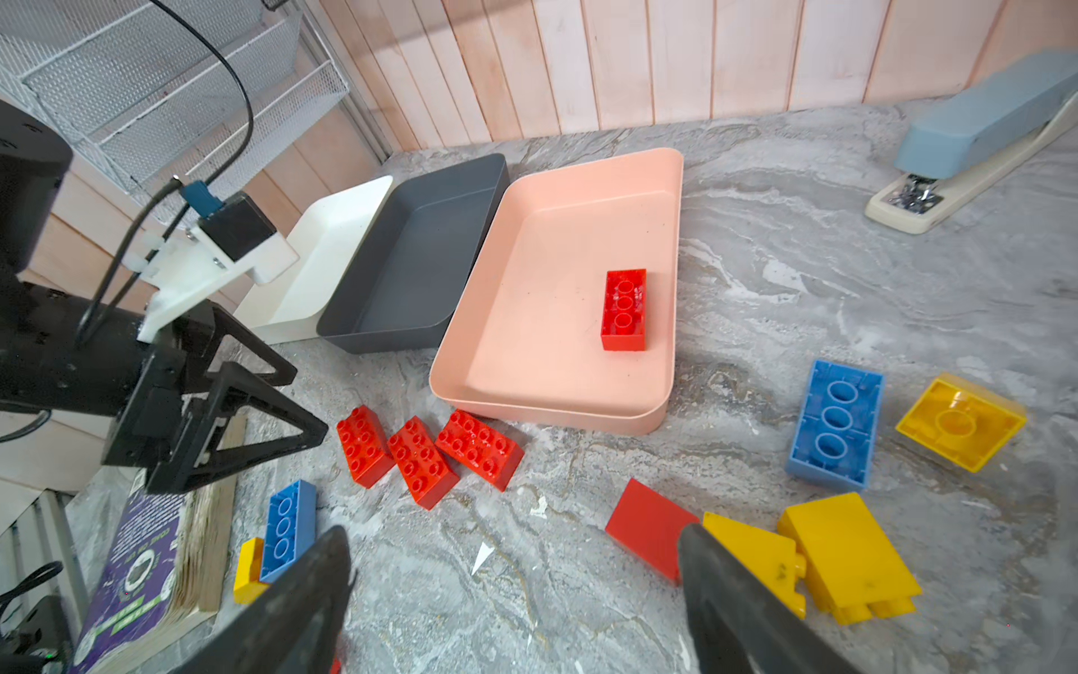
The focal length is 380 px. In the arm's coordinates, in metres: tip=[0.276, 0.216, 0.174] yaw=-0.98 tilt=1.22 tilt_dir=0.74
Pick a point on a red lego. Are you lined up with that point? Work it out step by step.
Red lego: at (645, 525)
Going straight down, the gripper lands at: (619, 621)
Error right in the picture ≈ 0.026 m
Error up in the picture ≈ 0.035 m
Picture right, in the arm's axes = (cos(yaw), sin(yaw)) = (cos(-0.98), sin(-0.98)) = (0.557, -0.830)
Picture up, in the arm's axes = (-sin(yaw), cos(yaw)) = (0.830, 0.557)
Move = error right × picture right + error up × picture up = 0.026 × (0.557, -0.830) + 0.035 × (0.830, 0.557) = (0.044, -0.002) m
Goal = tip + move = (0.276, 0.216) + (0.044, -0.002) = (0.320, 0.214) m
Distance to move = √(0.044² + (-0.002)²) = 0.044 m
Lined up (within 0.02 m)? 0.044 ≥ 0.02, so no
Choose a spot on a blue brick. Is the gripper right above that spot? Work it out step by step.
Blue brick: at (832, 447)
Going straight down, the gripper lands at: (619, 621)
Error right in the picture ≈ 0.129 m
Error up in the picture ≈ 0.064 m
Picture right, in the arm's axes = (cos(yaw), sin(yaw)) = (cos(-0.98), sin(-0.98)) = (0.557, -0.830)
Picture up, in the arm's axes = (-sin(yaw), cos(yaw)) = (0.830, 0.557)
Move = error right × picture right + error up × picture up = 0.129 × (0.557, -0.830) + 0.064 × (0.830, 0.557) = (0.125, -0.071) m
Goal = tip + move = (0.276, 0.216) + (0.125, -0.071) = (0.401, 0.145) m
Distance to move = √(0.125² + (-0.071)²) = 0.144 m
Lined up (within 0.02 m)? 0.144 ≥ 0.02, so no
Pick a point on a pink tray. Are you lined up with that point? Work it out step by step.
Pink tray: at (585, 221)
Going straight down, the gripper lands at: (619, 621)
Error right in the picture ≈ 0.029 m (measured in the arm's xy plane; from this camera angle, the point appears left of the landing spot)
Error up in the picture ≈ 0.329 m
Picture right, in the arm's axes = (cos(yaw), sin(yaw)) = (cos(-0.98), sin(-0.98)) = (0.557, -0.830)
Picture up, in the arm's axes = (-sin(yaw), cos(yaw)) = (0.830, 0.557)
Move = error right × picture right + error up × picture up = 0.029 × (0.557, -0.830) + 0.329 × (0.830, 0.557) = (0.289, 0.159) m
Goal = tip + move = (0.276, 0.216) + (0.289, 0.159) = (0.565, 0.375) m
Distance to move = √(0.289² + 0.159²) = 0.330 m
Lined up (within 0.02 m)? 0.330 ≥ 0.02, so no
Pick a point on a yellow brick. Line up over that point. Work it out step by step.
Yellow brick: at (949, 422)
Going straight down, the gripper lands at: (619, 621)
Error right in the picture ≈ 0.181 m
Error up in the picture ≈ 0.067 m
Picture right, in the arm's axes = (cos(yaw), sin(yaw)) = (cos(-0.98), sin(-0.98)) = (0.557, -0.830)
Picture up, in the arm's axes = (-sin(yaw), cos(yaw)) = (0.830, 0.557)
Move = error right × picture right + error up × picture up = 0.181 × (0.557, -0.830) + 0.067 × (0.830, 0.557) = (0.156, -0.113) m
Goal = tip + move = (0.276, 0.216) + (0.156, -0.113) = (0.432, 0.103) m
Distance to move = √(0.156² + (-0.113)²) = 0.193 m
Lined up before moving (within 0.02 m)? 0.193 ≥ 0.02, so no
